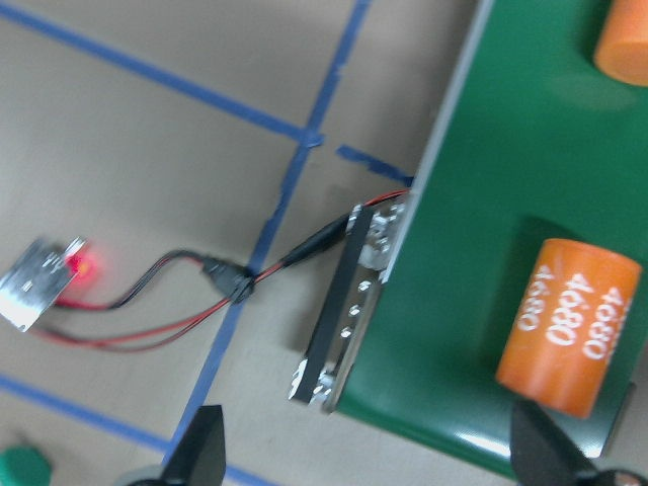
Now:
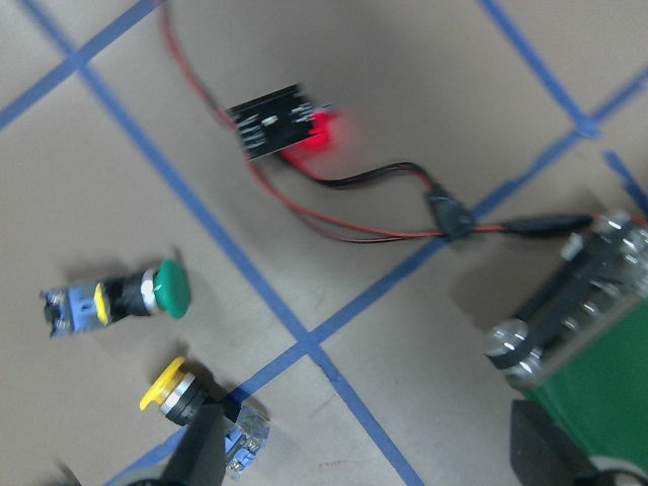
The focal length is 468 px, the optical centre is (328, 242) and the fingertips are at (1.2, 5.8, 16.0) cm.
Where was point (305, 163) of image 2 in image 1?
[86, 299]
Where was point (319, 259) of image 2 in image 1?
[144, 373]
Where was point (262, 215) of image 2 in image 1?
[75, 363]
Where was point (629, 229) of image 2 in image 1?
[370, 213]
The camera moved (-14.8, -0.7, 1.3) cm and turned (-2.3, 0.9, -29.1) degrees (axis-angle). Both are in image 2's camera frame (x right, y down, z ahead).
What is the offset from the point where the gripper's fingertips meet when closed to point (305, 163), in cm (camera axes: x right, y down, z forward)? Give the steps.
Match in image 1: (86, 299)
Lens distortion: small
With the camera's turn undone = (86, 299) rotated by (2.3, -0.9, 29.1) degrees = (84, 154)
Parallax in x = 84 - 305 = -221 px
Pixels from centre = 84 - 328 = -244 px
Depth = (focal length × move right - pixels from centre × move ahead) / parallax = (468 × (-14.8) - (-244) × 1.3) / (-221) = (-6926.4 - (-317.2)) / (-221) = -6609.2 / (-221) = 29.9 cm
Right of the camera = (x - centre x) × depth / focal length = (305 - 328) × 29.9 / 468 = -1.5 cm
Down from the camera = (y - centre y) × depth / focal length = (163 - 242) × 29.9 / 468 = -5.0 cm
Offset = (right, down, depth) - fingertips = (-1.5, -5.0, 29.9) - (1.2, 5.8, 16.0) = (-2.7, -10.8, 13.9) cm
Between the fingers? no
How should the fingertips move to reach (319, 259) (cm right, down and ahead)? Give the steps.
Match in image 1: (144, 373)
Lens distortion: small
With the camera's turn undone = (144, 373) rotated by (2.3, -0.9, 29.1) degrees = (101, 247)
Parallax in x = 101 - 319 = -218 px
Pixels from centre = 101 - 328 = -227 px
Depth = (focal length × move right - pixels from centre × move ahead) / parallax = (468 × (-14.8) - (-227) × 1.3) / (-218) = (-6926.4 - (-295.1)) / (-218) = -6631.3 / (-218) = 30.4 cm
Right of the camera = (x - centre x) × depth / focal length = (319 - 328) × 30.4 / 468 = -0.6 cm
Down from the camera = (y - centre y) × depth / focal length = (259 - 242) × 30.4 / 468 = 1.1 cm
Offset = (right, down, depth) - fingertips = (-0.6, 1.1, 30.4) - (1.2, 5.8, 16.0) = (-1.8, -4.7, 14.4) cm
Between the fingers? no
